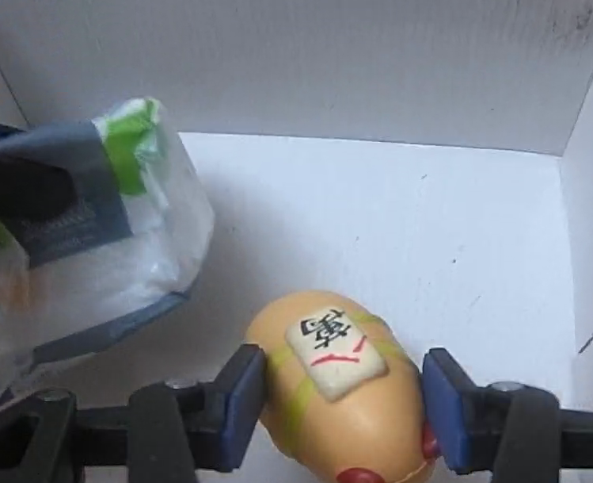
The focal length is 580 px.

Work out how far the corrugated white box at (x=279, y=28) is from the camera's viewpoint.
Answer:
~22.4 centimetres.
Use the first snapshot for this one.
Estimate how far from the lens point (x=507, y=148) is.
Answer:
~26.0 centimetres.
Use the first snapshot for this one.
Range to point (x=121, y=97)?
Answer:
~26.8 centimetres.
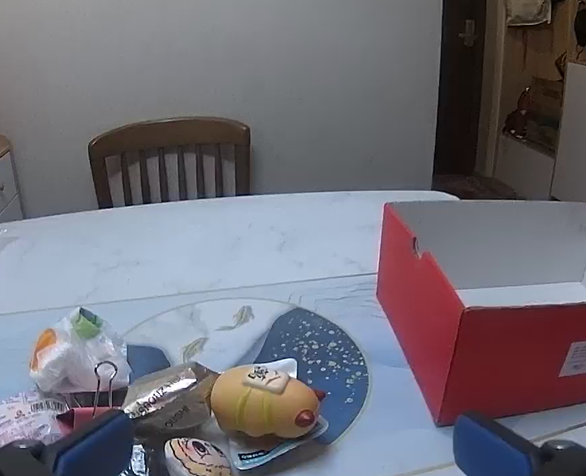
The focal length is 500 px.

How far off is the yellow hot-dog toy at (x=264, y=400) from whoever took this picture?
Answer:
~31.3 centimetres.
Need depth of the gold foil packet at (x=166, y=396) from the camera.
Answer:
~32.7 centimetres.
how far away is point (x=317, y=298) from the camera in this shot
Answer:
~53.9 centimetres.
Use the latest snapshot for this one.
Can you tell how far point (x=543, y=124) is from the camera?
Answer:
~263.6 centimetres.
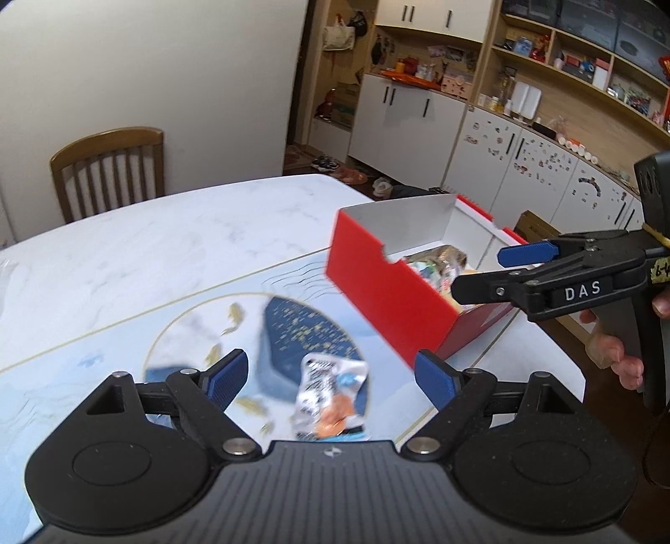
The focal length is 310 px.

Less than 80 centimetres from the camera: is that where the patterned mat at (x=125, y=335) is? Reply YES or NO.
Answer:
YES.
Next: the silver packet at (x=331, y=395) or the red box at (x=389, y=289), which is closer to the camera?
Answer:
The silver packet.
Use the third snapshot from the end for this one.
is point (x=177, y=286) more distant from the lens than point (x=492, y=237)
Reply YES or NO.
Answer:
NO.
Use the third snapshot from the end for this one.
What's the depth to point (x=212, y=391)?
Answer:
~11.3 centimetres.
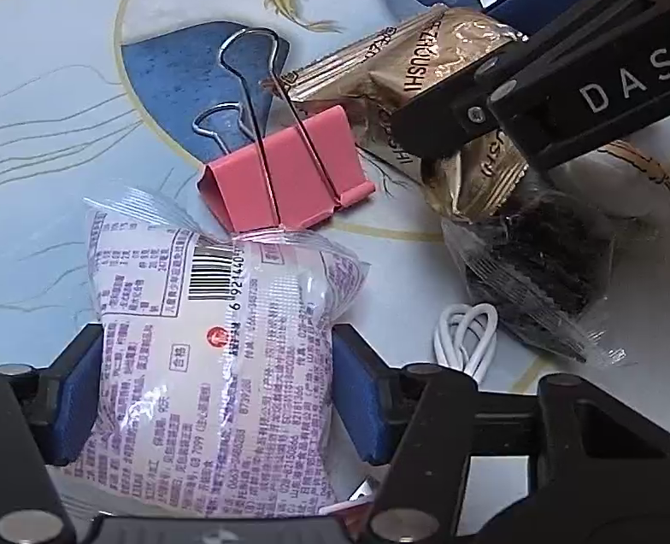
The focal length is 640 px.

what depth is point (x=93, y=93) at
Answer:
~23.4 centimetres.
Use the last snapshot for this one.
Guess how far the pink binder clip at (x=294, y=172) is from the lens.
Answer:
~20.1 centimetres.
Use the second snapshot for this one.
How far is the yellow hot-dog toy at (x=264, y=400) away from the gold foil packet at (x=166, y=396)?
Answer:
~7.0 centimetres.
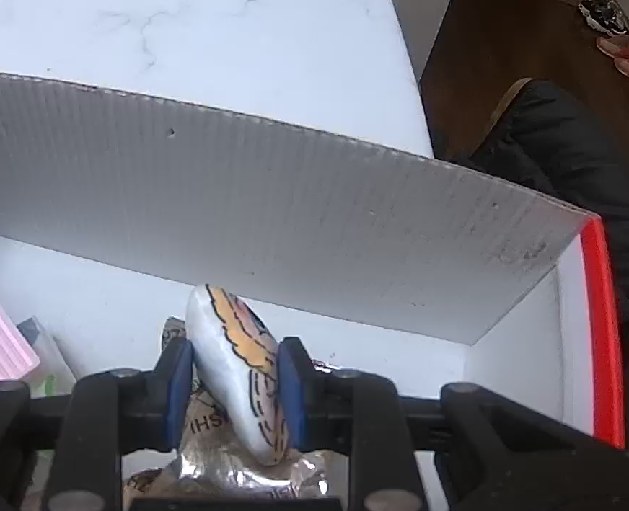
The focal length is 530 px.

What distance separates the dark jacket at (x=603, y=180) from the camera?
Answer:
~29.3 centimetres.
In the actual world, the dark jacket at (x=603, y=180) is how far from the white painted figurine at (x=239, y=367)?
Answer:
~26.1 centimetres.
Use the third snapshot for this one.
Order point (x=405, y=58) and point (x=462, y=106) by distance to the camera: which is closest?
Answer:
Point (x=462, y=106).
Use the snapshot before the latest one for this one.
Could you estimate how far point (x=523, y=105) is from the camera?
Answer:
~12.7 centimetres.
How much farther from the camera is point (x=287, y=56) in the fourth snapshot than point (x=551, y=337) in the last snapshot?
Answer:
8.3 centimetres.
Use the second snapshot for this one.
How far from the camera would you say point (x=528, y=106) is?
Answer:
~275.7 centimetres.
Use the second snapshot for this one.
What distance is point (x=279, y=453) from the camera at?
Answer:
~31.4 centimetres.
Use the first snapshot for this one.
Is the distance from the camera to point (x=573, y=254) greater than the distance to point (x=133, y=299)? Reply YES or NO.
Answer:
YES.
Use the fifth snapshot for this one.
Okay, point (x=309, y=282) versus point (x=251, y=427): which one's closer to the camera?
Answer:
Point (x=251, y=427).
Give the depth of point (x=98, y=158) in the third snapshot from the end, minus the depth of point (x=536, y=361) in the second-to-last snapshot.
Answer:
64.9 centimetres.
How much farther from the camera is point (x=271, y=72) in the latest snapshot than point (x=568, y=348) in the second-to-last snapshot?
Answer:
13.7 centimetres.
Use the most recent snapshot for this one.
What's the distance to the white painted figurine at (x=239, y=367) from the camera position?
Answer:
~13.8 centimetres.
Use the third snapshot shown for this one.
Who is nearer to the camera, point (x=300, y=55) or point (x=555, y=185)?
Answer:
Point (x=555, y=185).
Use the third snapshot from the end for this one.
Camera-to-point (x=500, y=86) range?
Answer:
~168.0 centimetres.
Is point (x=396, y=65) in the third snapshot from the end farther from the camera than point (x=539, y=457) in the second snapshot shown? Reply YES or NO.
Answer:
YES.
